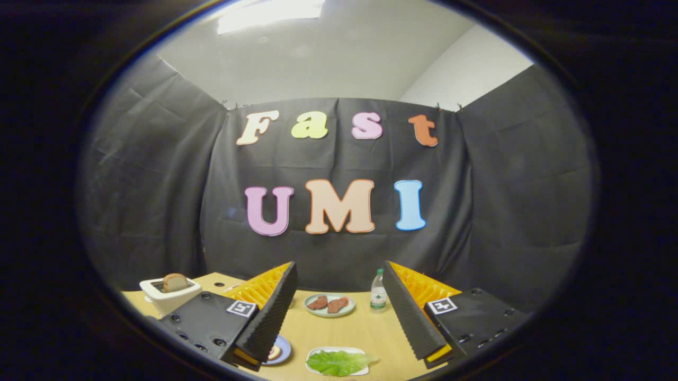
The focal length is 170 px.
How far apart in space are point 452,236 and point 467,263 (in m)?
0.27

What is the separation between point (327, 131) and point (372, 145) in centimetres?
29.6

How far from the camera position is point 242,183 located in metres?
0.93

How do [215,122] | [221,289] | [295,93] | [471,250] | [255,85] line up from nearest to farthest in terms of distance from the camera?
[221,289]
[471,250]
[215,122]
[255,85]
[295,93]

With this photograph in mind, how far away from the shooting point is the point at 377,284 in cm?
52.4

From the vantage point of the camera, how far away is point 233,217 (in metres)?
0.88

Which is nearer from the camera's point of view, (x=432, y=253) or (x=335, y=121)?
(x=432, y=253)

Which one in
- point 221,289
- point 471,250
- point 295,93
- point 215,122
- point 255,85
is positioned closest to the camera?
point 221,289

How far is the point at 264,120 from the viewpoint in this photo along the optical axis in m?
1.03

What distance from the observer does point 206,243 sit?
808mm

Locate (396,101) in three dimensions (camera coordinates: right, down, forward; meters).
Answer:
(0.392, -0.813, 1.066)

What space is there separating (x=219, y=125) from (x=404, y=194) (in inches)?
58.27

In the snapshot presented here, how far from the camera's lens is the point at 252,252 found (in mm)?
848

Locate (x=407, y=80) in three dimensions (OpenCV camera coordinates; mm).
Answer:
(894, -1894, 1785)

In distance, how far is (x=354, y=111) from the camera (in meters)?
1.04

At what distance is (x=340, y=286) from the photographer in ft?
2.73

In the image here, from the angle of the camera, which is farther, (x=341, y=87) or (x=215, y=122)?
(x=341, y=87)

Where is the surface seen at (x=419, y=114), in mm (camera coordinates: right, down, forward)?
(557, -699, 1048)

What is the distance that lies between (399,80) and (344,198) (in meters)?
2.23

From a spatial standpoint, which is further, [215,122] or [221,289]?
[215,122]

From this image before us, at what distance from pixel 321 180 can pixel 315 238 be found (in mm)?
363

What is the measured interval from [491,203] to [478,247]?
307mm

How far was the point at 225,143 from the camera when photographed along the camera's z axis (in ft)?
3.20
